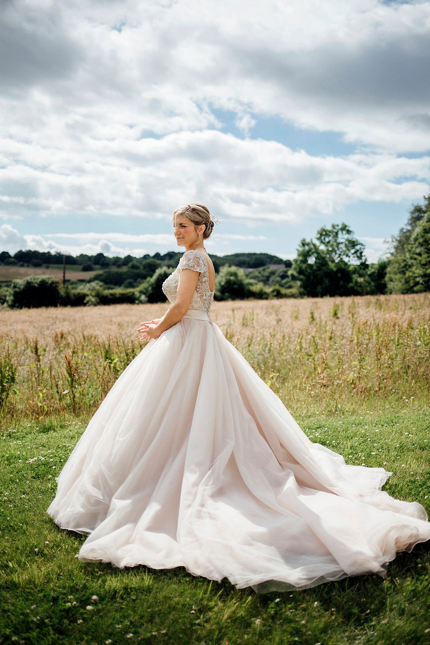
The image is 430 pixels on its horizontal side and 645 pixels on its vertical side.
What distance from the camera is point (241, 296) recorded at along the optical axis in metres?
47.7

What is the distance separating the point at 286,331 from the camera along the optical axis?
10.7 metres

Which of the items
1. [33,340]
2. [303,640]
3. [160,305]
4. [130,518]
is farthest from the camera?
[160,305]

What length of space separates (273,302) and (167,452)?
74.4ft

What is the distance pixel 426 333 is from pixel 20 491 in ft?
25.0

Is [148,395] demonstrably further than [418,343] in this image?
No

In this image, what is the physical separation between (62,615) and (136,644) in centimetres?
53

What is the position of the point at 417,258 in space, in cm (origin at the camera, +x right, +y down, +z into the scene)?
(1573, -498, 3117)

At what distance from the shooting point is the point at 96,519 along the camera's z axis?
3336 millimetres

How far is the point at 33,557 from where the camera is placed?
9.92 feet

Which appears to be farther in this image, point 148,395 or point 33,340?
point 33,340

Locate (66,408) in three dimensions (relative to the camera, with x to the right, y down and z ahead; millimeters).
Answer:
(-2442, 1408, 6598)

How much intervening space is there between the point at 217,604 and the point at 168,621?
1.04 ft

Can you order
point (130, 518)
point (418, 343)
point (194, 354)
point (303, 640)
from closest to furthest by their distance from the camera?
point (303, 640), point (130, 518), point (194, 354), point (418, 343)

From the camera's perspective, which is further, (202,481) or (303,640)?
(202,481)

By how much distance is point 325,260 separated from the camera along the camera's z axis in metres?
52.7

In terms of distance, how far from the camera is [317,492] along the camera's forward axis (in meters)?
3.49

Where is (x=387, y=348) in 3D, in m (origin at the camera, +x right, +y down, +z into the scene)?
(3.18, 0.48, 7.39)

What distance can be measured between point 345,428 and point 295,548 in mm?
3010

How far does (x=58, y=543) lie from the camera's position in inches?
125

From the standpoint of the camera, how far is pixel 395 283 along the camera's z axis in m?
37.0

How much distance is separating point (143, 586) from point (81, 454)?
1.40 m

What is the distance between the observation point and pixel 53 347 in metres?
11.0
